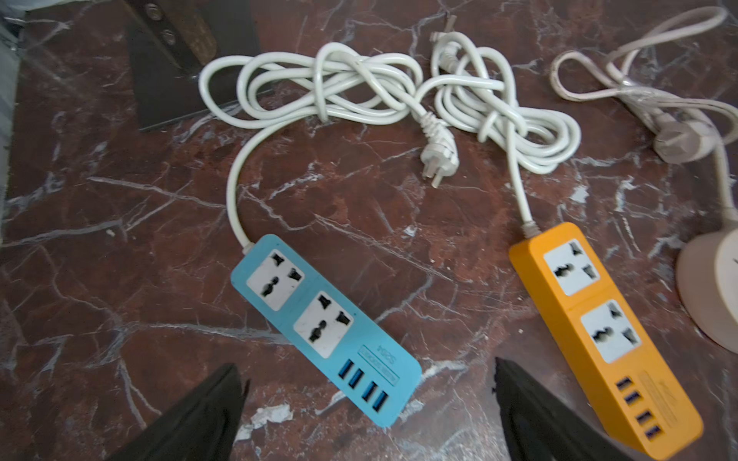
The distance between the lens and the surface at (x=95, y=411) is 0.204 m.
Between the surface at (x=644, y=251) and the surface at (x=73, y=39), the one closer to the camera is the surface at (x=644, y=251).
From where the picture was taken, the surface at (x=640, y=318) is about 0.227 m away.
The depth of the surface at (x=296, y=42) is 0.300 m.
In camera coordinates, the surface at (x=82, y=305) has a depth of 0.223 m.
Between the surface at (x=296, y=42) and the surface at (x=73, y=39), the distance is 0.255 m.
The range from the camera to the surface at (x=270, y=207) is 0.248 m.
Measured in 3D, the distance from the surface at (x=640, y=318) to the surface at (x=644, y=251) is 0.060 m.
